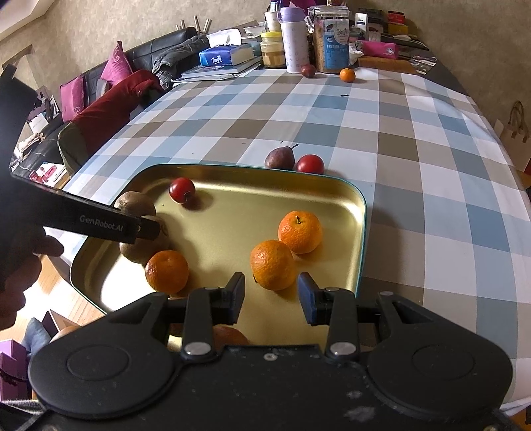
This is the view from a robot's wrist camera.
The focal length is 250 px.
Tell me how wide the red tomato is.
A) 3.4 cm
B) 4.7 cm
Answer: A) 3.4 cm
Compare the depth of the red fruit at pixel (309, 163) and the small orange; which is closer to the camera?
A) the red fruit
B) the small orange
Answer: A) the red fruit
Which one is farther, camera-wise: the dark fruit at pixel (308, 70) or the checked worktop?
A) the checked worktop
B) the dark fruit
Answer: B) the dark fruit
